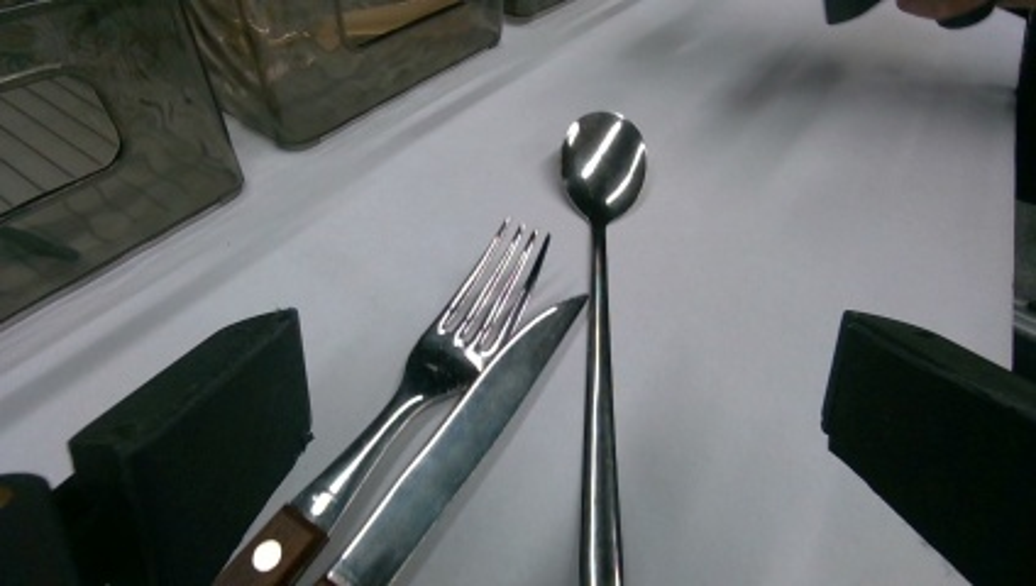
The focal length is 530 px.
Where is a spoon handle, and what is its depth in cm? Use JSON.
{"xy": [602, 535], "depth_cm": 13.1}
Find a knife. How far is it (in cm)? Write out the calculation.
Location: (426, 487)
Endpoints: (438, 429), (479, 460)
Apparent span = sqrt((479 - 438)^2 + (460 - 429)^2) = 51 px
Real span ≈ 1.4 cm
Distance from the camera = focal length * real span / apparent span = 530 * 1.4 / 51 = 14.5 cm
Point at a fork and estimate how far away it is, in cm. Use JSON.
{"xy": [470, 333], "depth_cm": 16.8}
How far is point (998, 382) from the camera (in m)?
0.064
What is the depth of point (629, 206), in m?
0.213
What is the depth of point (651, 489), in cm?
14.1
